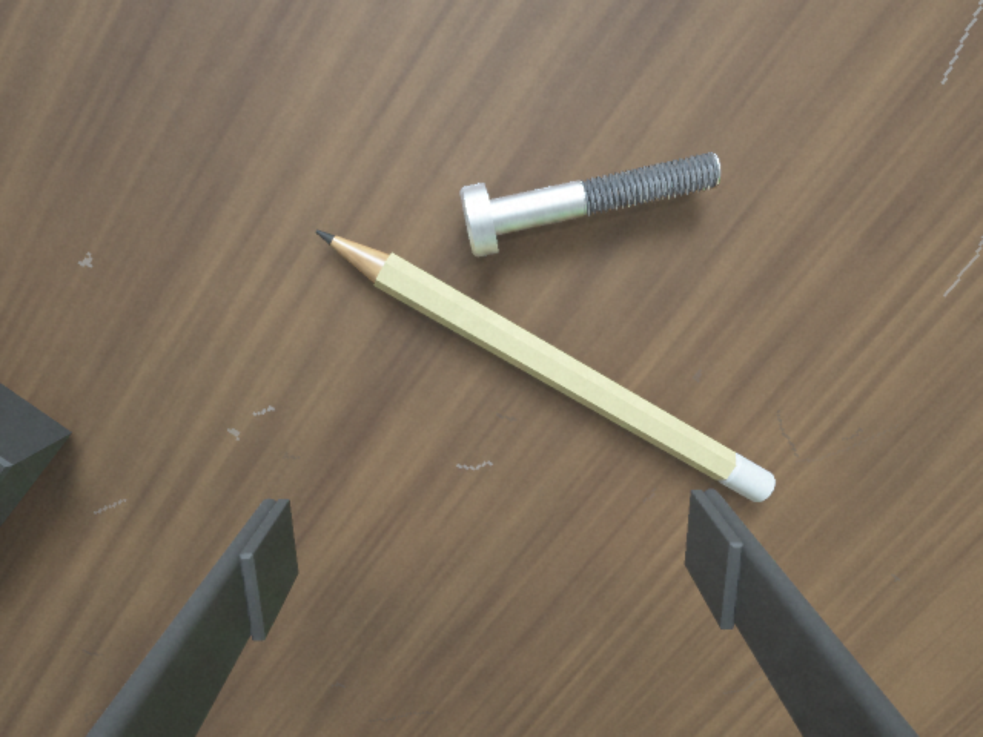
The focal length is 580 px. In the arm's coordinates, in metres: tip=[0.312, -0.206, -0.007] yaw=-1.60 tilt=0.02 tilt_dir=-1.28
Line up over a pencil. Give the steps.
Pencil: pixel (553, 367)
Where the gripper would land: (485, 441)
Gap right in the image ≈ 0.015 m
Gap up in the image ≈ 0.021 m
Image right, in the arm's axes = (cos(yaw), sin(yaw)) = (cos(-1.60), sin(-1.60)) = (-0.029, -1.000)
Image up, in the arm's axes = (-sin(yaw), cos(yaw)) = (1.000, -0.029)
Move = gap right × image right + gap up × image up = 0.015 × (-0.029, -1.000) + 0.021 × (1.000, -0.029) = (0.021, -0.016) m
Goal = tip + move = (0.312, -0.206) + (0.021, -0.016) = (0.333, -0.222) m
Length of the move = √(0.021² + (-0.016)²) = 0.026 m
Lined up before the move (within 0.02 m)? 0.026 ≥ 0.02, so no
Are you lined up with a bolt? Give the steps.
Bolt: pixel (581, 198)
Where the gripper would land: (485, 441)
Gap right in the image ≈ 0.021 m
Gap up in the image ≈ 0.060 m
Image right, in the arm's axes = (cos(yaw), sin(yaw)) = (cos(-1.60), sin(-1.60)) = (-0.029, -1.000)
Image up, in the arm's axes = (-sin(yaw), cos(yaw)) = (1.000, -0.029)
Move = gap right × image right + gap up × image up = 0.021 × (-0.029, -1.000) + 0.060 × (1.000, -0.029) = (0.059, -0.023) m
Goal = tip + move = (0.312, -0.206) + (0.059, -0.023) = (0.371, -0.229) m
Length of the move = √(0.059² + (-0.023)²) = 0.063 m
Lined up (within 0.02 m)? 0.063 ≥ 0.02, so no
